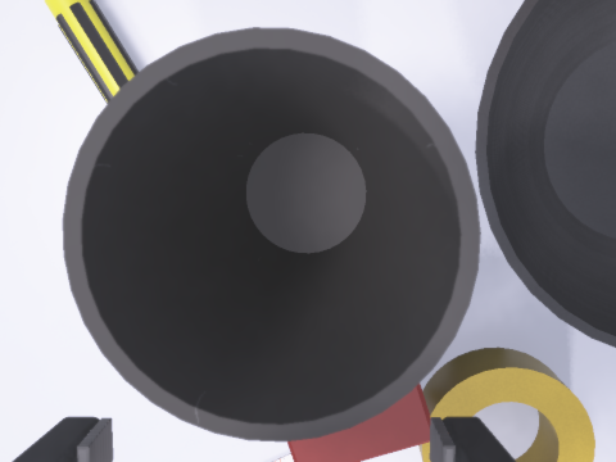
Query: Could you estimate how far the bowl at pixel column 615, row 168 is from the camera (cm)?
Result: 18.8 centimetres
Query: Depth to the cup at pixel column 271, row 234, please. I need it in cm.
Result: 19.7 centimetres
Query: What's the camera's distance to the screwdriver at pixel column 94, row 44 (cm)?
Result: 18.2 centimetres
